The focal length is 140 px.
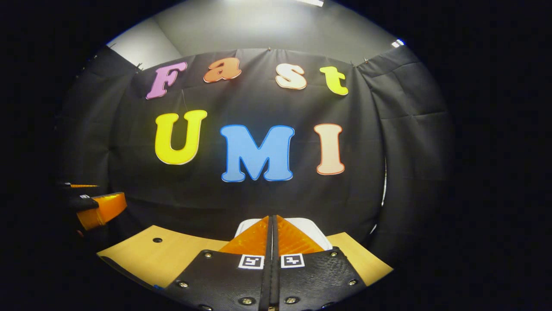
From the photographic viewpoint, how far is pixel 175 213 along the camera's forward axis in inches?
21.84

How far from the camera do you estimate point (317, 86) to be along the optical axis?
70.2 cm

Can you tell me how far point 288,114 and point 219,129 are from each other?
351mm

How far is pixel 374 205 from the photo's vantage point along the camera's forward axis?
680 millimetres

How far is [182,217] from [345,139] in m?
1.024

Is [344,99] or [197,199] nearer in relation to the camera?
[197,199]

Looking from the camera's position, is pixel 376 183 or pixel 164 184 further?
pixel 376 183

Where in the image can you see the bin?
[313, 229]

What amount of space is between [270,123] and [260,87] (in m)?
0.252

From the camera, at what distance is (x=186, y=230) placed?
56.5 centimetres

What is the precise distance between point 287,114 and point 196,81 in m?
0.570

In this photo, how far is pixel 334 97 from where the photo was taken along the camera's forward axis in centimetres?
71.0

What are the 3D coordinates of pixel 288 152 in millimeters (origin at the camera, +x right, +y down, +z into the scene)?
(77, -37, 655)

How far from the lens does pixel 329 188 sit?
680 millimetres

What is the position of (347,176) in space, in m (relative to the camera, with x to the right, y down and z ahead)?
(0.424, 0.110, 0.695)

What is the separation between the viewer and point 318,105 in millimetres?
689

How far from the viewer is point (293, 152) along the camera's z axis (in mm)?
661
